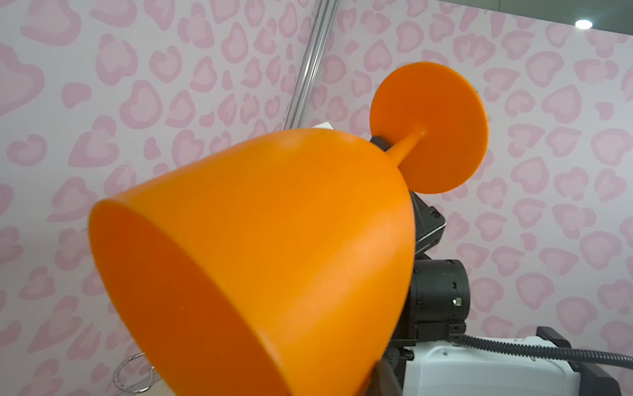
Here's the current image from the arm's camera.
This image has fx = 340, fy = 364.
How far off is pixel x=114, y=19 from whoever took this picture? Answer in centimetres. I'd estimate 48.9 cm.
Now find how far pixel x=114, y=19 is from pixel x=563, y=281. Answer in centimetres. Approximately 90.8 cm.
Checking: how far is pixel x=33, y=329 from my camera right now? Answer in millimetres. Maybe 534 mm.
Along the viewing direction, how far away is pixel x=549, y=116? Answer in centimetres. The camera is 69.4 cm from pixel x=549, y=116.
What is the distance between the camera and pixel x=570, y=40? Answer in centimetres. Roughly 67.4 cm from the viewpoint.
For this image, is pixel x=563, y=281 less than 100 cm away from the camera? Yes.
